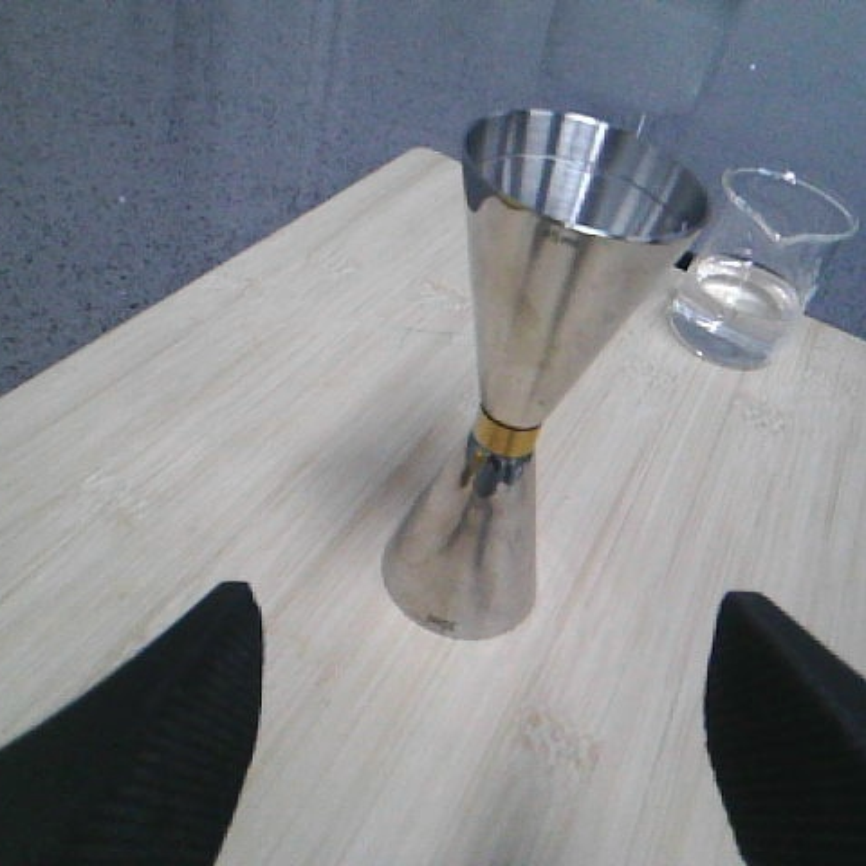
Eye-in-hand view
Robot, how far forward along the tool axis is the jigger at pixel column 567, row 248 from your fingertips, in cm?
5.0 cm
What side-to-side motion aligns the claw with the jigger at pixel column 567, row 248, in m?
0.013 m to the right
